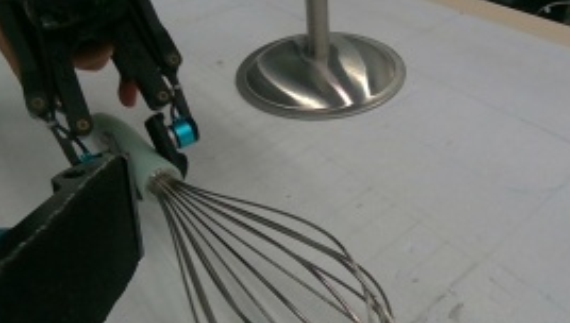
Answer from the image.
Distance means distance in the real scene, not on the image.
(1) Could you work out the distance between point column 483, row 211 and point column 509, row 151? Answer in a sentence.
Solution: The 3D distance between point column 483, row 211 and point column 509, row 151 comes to 61 mm.
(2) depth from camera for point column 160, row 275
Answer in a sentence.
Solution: The image puts point column 160, row 275 at a depth of 255 mm.
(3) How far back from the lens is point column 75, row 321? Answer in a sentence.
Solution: The distance between the lens and point column 75, row 321 is 71 mm.
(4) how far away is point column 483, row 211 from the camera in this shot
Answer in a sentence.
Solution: Looking through the camera, point column 483, row 211 is about 264 mm away.
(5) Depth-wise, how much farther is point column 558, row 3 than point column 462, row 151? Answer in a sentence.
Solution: In this image, point column 558, row 3 is behind point column 462, row 151 by roughly 1178 mm.
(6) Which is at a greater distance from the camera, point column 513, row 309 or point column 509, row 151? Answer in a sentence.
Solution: Depth comparison of point column 513, row 309 and point column 509, row 151: the farther is point column 509, row 151.
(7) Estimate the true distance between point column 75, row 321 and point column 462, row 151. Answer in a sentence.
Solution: The real-world distance between point column 75, row 321 and point column 462, row 151 is approximately 281 mm.
